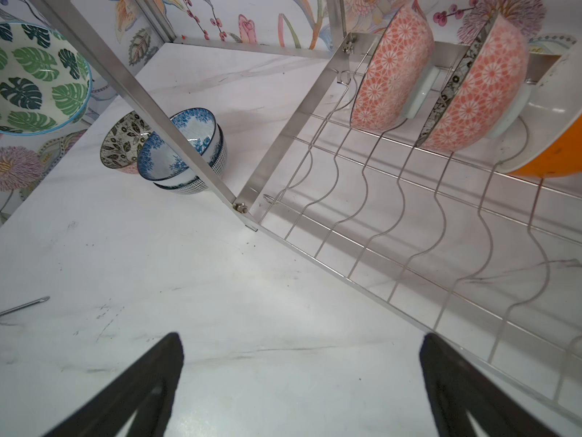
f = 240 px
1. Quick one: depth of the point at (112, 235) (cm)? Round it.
39 centimetres, roughly.
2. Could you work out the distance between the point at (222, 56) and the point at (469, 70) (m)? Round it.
I'd say 0.49 metres.
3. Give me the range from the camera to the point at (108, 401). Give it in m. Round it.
The camera is 0.07 metres from the point at (108, 401).
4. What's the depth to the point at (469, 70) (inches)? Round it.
Somewhere near 7 inches.
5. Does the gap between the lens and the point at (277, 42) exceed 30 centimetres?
yes
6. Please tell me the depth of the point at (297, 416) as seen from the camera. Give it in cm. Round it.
Estimated at 23 centimetres.
